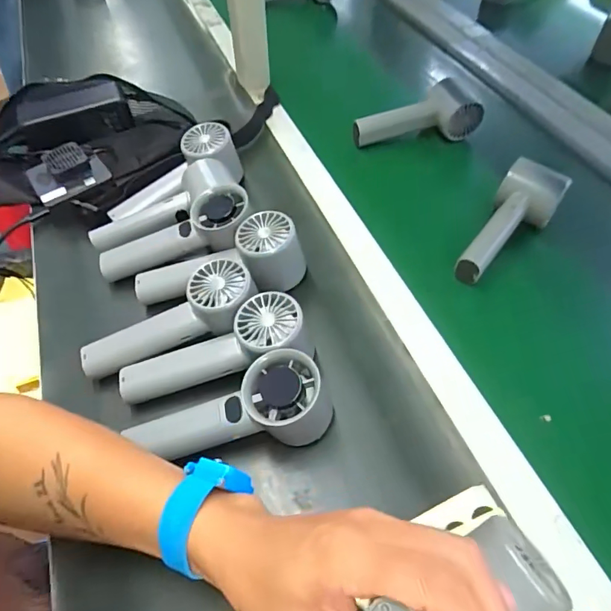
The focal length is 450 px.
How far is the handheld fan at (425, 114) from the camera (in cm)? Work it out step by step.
Opposite edges: (358, 147), (471, 94)
True size ≈ 15.5 cm
Size in pixels = sqrt((471 - 358)^2 + (147 - 94)^2) = 125 px
Depth = focal length * true size / size in pixels = 450 * 15.5 / 125 = 55.8 cm
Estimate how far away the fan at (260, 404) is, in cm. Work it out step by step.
Opposite edges: (155, 454), (319, 366)
True size ≈ 14.0 cm
Size in pixels = sqrt((319 - 155)^2 + (454 - 366)^2) = 186 px
Depth = focal length * true size / size in pixels = 450 * 14.0 / 186 = 33.9 cm
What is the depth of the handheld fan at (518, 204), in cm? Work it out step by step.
Opposite edges: (540, 164), (470, 285)
True size ≈ 13.6 cm
Size in pixels = sqrt((540 - 470)^2 + (285 - 164)^2) = 140 px
Depth = focal length * true size / size in pixels = 450 * 13.6 / 140 = 43.7 cm
